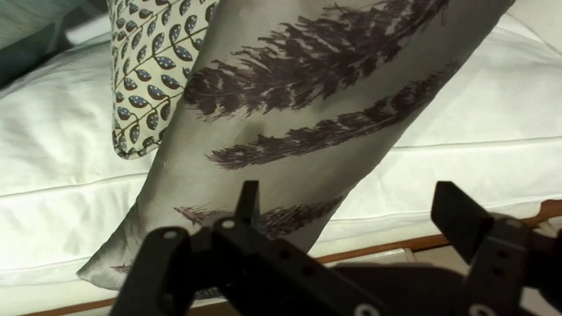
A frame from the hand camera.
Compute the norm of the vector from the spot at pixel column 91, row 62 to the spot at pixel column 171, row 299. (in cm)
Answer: Approximately 54.7 centimeters.
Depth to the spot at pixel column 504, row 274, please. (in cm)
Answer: Approximately 8.3 centimeters.
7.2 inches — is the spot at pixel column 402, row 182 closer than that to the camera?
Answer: No.
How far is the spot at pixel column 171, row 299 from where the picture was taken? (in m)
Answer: Approximately 0.083 meters.
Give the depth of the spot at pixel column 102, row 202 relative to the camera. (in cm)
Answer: Approximately 44.5 centimeters.
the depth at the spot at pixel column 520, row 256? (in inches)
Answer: Approximately 3.6 inches.
